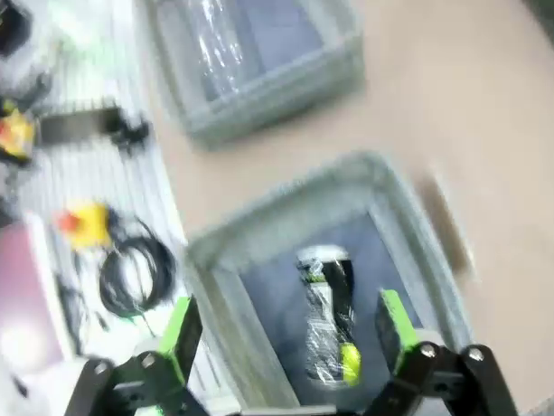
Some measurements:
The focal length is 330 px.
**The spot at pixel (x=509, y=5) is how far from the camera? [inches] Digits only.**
13.7

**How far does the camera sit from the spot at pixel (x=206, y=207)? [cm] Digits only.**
39.9

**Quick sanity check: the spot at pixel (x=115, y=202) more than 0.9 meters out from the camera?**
no

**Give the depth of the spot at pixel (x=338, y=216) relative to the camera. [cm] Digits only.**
35.4

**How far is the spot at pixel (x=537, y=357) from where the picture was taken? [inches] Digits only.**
11.1

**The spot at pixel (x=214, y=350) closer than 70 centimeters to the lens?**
yes

